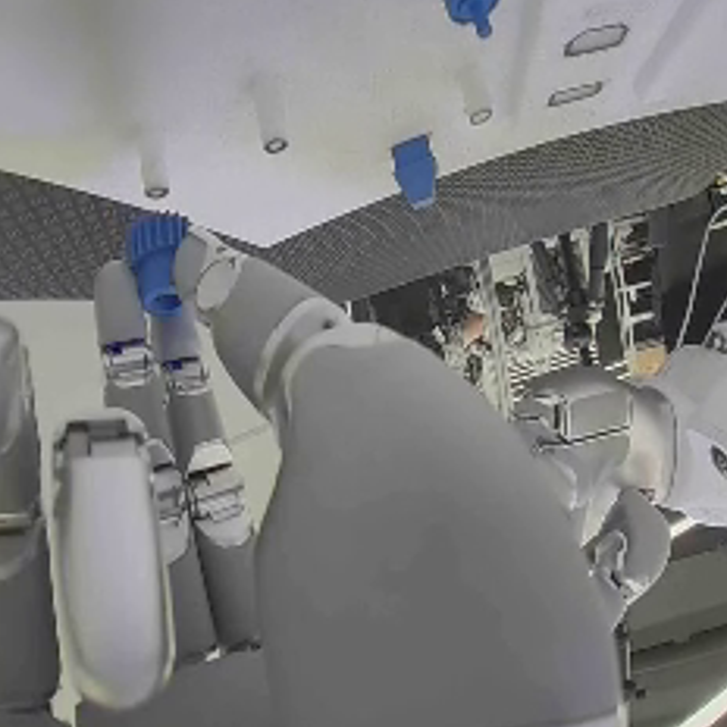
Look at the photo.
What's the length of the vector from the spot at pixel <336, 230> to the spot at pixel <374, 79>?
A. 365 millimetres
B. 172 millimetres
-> B. 172 millimetres
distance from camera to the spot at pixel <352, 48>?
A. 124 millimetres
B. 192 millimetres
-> A. 124 millimetres
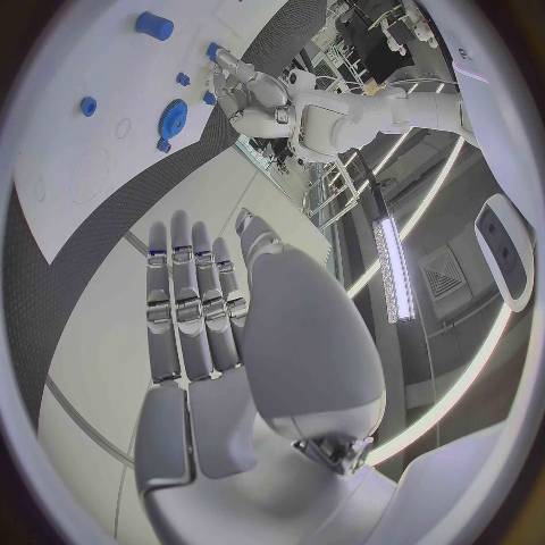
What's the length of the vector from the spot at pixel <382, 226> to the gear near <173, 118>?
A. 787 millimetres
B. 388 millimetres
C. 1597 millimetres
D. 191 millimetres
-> A. 787 millimetres
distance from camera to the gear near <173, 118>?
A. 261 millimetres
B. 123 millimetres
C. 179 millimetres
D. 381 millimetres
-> C. 179 millimetres
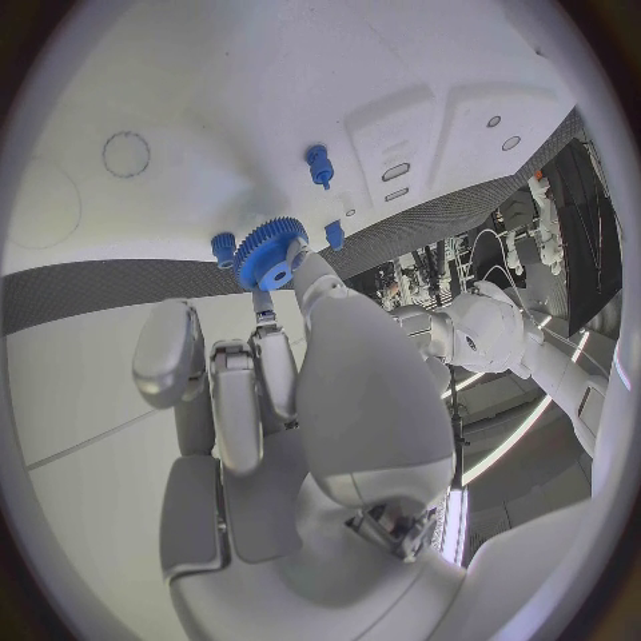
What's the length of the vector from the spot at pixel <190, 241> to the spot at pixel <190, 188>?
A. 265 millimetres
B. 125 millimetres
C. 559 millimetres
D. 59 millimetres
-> D. 59 millimetres
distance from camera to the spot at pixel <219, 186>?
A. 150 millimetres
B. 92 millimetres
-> B. 92 millimetres
